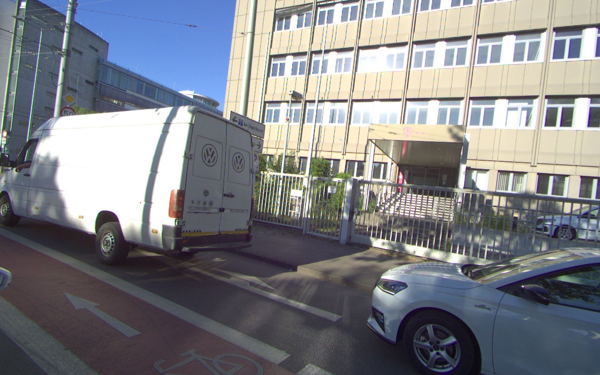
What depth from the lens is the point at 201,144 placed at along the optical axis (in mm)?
4762

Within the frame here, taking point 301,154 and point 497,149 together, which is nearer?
point 497,149

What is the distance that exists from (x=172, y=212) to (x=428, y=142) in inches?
574

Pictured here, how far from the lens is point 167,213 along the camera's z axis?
441 cm

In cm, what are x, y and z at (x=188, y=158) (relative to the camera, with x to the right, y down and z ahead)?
(-166, -53, 453)

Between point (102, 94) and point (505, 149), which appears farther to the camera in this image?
point (102, 94)

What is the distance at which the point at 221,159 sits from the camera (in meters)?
5.14

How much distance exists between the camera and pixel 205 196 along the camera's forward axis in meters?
4.83

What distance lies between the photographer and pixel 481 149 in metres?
23.2

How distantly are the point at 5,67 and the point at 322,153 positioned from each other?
184 ft

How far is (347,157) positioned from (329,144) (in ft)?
7.04

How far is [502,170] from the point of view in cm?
2256

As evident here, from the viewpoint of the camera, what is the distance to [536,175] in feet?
71.1

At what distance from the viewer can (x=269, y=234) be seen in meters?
10.0

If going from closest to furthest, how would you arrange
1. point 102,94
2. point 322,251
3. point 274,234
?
point 322,251, point 274,234, point 102,94

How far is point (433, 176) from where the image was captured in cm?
2509

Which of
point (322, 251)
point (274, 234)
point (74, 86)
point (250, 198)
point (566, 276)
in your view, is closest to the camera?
point (566, 276)

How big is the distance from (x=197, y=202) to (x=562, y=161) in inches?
1001

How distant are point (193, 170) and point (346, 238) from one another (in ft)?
19.7

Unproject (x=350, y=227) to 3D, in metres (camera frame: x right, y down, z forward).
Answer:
(1.54, 0.94, 9.67)

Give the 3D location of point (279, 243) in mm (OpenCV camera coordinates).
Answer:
(-619, 1290, 8758)

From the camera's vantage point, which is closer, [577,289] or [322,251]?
[577,289]

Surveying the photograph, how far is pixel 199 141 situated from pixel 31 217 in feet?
14.8
